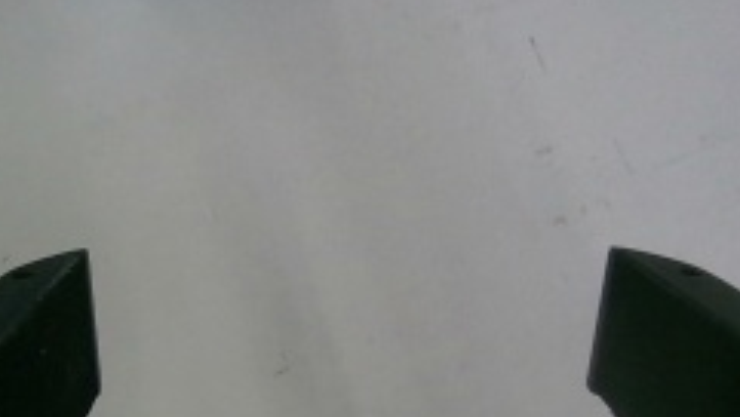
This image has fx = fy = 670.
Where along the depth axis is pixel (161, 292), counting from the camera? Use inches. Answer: 9.2 inches
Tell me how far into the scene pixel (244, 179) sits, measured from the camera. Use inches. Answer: 9.7 inches
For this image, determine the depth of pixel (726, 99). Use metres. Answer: 0.282 metres
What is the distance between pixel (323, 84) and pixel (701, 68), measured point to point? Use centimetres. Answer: 14.9 centimetres
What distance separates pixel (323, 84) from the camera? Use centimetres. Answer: 26.0 centimetres
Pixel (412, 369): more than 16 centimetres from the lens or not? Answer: yes
